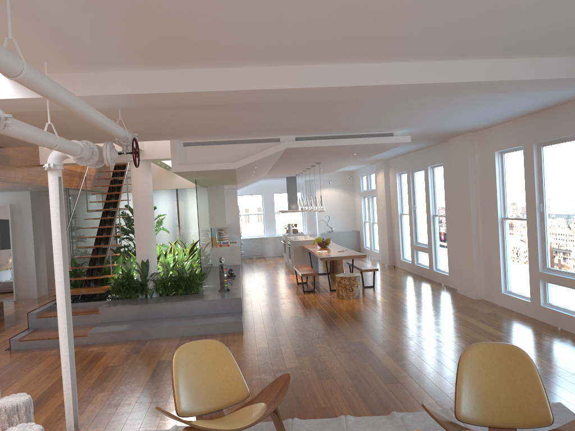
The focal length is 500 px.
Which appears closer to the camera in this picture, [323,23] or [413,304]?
[323,23]

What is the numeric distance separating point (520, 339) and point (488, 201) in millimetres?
2587

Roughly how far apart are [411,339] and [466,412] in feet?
9.86

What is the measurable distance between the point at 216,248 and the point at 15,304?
4329mm

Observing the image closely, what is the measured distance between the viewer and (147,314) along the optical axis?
7.37 metres

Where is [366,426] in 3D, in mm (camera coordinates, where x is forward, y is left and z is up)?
(3785, -604, -1607)

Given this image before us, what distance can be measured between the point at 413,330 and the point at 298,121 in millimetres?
3058

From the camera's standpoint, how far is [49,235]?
39.8ft

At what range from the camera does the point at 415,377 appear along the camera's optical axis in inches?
187

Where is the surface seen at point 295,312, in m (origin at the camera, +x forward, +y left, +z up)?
(7.95, -0.13, -1.55)

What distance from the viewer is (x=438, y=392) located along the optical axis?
4371 mm

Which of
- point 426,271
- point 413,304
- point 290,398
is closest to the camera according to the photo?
point 290,398

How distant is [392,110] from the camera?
5.58 meters

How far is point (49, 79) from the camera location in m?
2.58

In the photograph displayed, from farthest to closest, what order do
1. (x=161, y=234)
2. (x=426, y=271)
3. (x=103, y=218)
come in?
(x=161, y=234)
(x=426, y=271)
(x=103, y=218)

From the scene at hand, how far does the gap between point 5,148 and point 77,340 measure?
2749 millimetres

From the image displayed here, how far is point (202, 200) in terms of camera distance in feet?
32.8

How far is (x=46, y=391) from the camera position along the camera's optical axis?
196 inches

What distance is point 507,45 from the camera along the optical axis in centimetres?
365

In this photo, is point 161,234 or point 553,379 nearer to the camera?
point 553,379

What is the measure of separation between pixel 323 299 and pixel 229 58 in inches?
235

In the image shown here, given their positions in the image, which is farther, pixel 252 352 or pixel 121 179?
pixel 121 179

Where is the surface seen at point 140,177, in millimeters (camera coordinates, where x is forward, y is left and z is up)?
(7942, 2351, 613)
